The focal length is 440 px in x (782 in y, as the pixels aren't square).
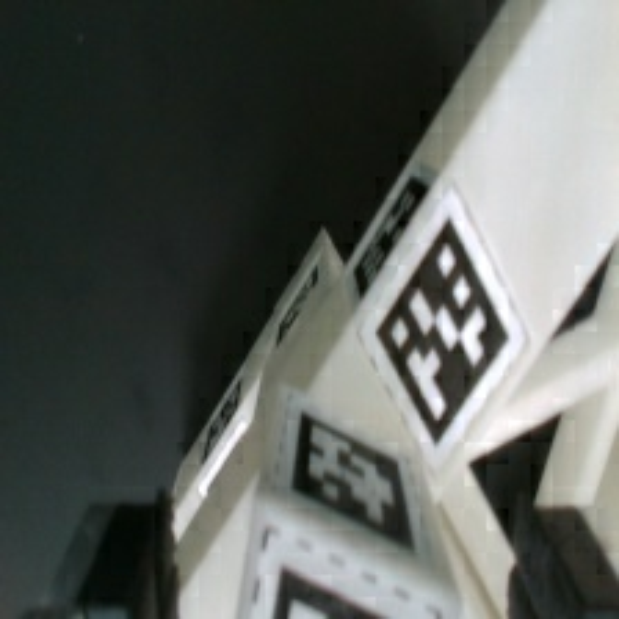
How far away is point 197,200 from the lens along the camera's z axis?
0.605 feet

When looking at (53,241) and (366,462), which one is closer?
(366,462)

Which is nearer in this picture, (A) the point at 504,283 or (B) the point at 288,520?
(B) the point at 288,520

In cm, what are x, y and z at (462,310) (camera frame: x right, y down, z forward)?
(3.0, 0.1, 8.8)

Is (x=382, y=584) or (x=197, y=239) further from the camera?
(x=197, y=239)

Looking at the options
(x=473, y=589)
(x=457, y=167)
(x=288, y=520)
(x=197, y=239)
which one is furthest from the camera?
(x=197, y=239)

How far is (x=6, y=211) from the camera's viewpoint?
0.608ft

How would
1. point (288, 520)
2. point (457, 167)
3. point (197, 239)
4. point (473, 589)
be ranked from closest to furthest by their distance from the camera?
point (288, 520)
point (457, 167)
point (473, 589)
point (197, 239)

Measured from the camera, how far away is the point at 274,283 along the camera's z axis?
0.189 metres

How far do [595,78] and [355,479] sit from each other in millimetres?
62

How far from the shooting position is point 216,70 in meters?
0.177

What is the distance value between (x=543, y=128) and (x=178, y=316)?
0.150 m

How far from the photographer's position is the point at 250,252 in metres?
0.187

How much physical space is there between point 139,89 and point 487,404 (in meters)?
0.151

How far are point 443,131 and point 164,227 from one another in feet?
0.415

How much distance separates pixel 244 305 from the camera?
0.624 feet

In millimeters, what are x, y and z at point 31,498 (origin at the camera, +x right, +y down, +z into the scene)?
(-131, 51, 203)

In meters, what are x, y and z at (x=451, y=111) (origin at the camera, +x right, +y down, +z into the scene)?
(0.032, -0.025, 0.102)

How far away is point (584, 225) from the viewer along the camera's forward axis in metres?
0.086

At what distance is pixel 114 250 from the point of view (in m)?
0.187

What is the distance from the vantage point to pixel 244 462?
0.105m

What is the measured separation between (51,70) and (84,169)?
0.025 m

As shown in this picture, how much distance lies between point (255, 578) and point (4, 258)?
18.2 centimetres
